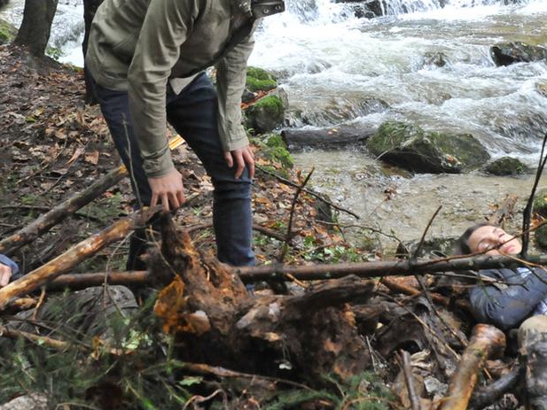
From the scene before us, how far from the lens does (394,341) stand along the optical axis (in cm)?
274

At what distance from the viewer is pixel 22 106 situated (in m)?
6.99

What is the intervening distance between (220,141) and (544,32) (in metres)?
12.3

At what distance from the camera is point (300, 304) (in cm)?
224

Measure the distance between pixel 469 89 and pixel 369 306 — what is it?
903 cm

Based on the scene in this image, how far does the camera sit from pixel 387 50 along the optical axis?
42.0 ft

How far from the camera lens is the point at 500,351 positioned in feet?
9.68

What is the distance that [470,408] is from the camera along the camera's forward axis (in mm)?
2436

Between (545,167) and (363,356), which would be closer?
(363,356)

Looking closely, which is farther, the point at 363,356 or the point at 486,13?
the point at 486,13

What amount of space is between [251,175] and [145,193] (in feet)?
1.78

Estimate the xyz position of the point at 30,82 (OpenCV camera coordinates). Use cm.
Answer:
(-293, -148, 800)

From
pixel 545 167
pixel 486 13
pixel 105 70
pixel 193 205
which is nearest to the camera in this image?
pixel 105 70

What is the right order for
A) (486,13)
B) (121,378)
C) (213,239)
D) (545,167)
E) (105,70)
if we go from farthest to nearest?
(486,13) → (545,167) → (213,239) → (105,70) → (121,378)

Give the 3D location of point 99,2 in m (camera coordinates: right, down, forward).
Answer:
(-1.87, -2.18, 7.09)

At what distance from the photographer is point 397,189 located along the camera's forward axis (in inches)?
308

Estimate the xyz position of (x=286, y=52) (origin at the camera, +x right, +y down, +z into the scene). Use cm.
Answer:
(25, -294, 1284)

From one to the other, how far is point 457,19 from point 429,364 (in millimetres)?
13777

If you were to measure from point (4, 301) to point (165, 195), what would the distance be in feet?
2.63

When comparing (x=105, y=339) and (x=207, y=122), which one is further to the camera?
(x=207, y=122)

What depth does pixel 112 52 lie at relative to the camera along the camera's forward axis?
2975 mm

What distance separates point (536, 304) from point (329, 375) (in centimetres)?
169

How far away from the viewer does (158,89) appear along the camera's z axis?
107 inches
